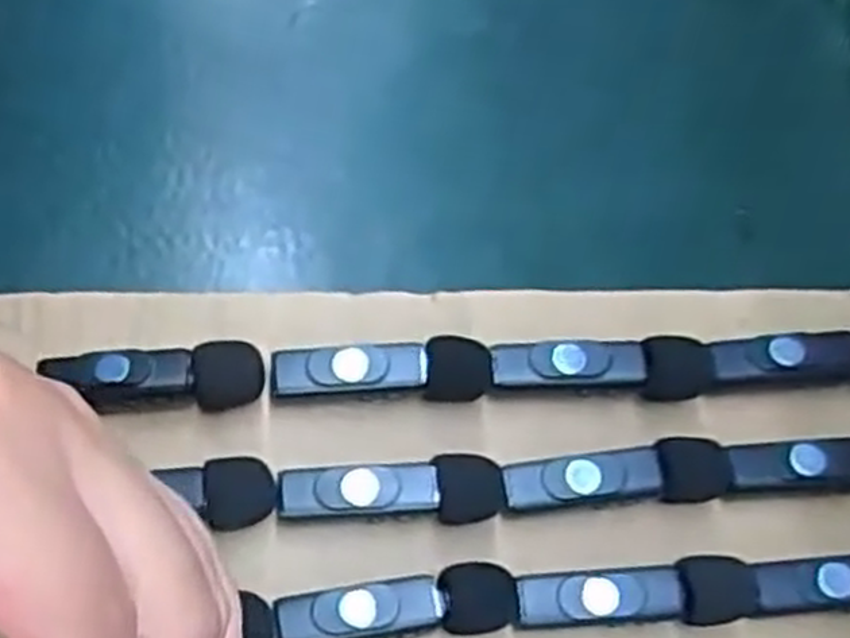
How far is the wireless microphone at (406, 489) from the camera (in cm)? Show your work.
Edges: (277, 489), (505, 489)
True size across the line of sight ≈ 6.5 cm
Size in the image = 505 − 277 = 228 px
Focal length ≈ 1040 px
Depth = focal length × true size / size in the image = 1040 × 6.5 / 228 = 29.6 cm
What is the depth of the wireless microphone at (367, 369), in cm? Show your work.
Edges: (269, 369), (493, 369)
True size across the line of sight ≈ 6.7 cm
Size in the image = 493 − 269 = 224 px
Depth = focal length × true size / size in the image = 1040 × 6.7 / 224 = 31.1 cm
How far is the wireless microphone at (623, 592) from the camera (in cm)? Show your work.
Edges: (517, 595), (758, 589)
True size across the line of sight ≈ 6.8 cm
Size in the image = √((758 − 517)² + (595 − 589)²) = 241 px
Depth = focal length × true size / size in the image = 1040 × 6.8 / 241 = 29.3 cm
